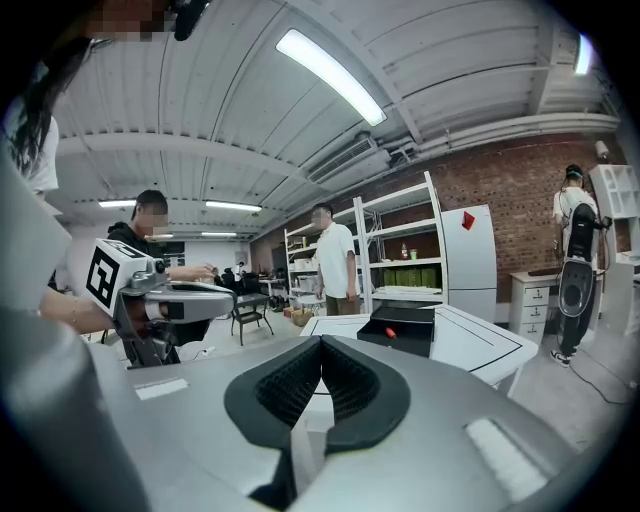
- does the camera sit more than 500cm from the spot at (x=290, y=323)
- No
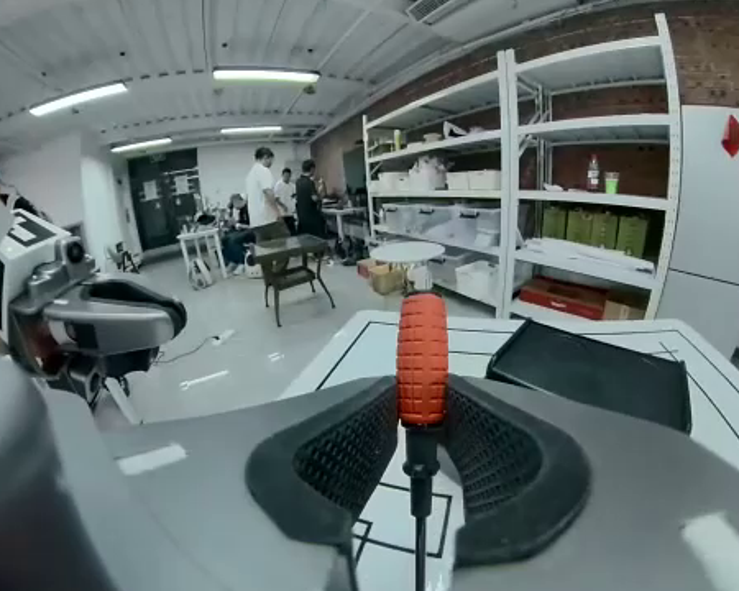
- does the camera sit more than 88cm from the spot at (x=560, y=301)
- Yes
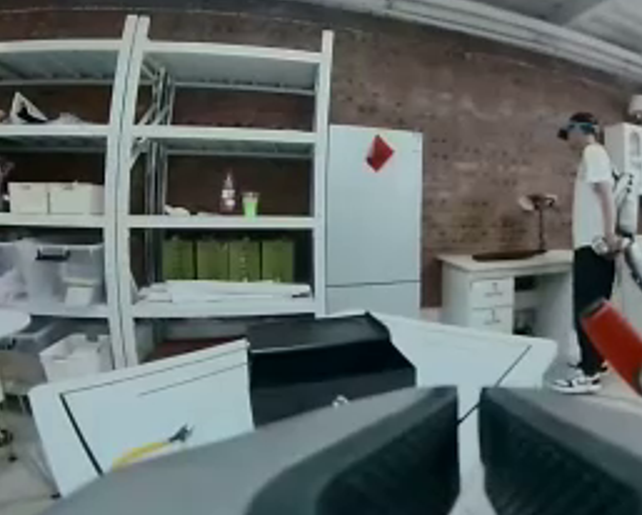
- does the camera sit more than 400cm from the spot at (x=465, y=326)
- No
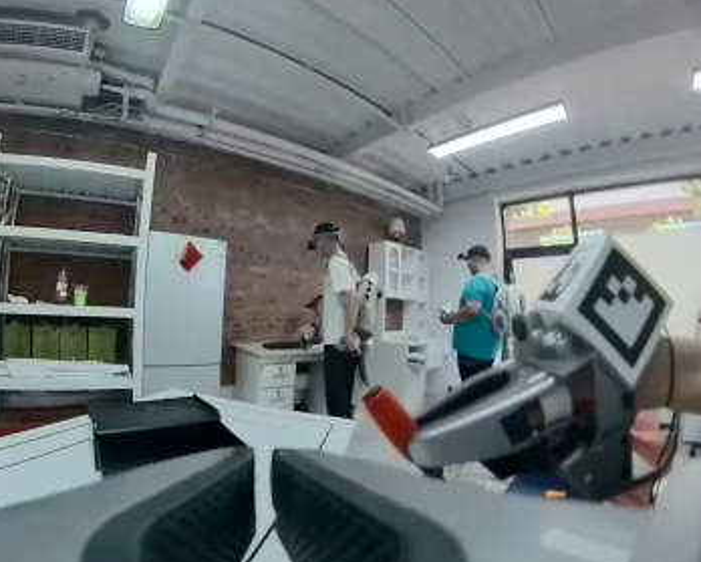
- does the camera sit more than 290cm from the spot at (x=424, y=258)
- Yes
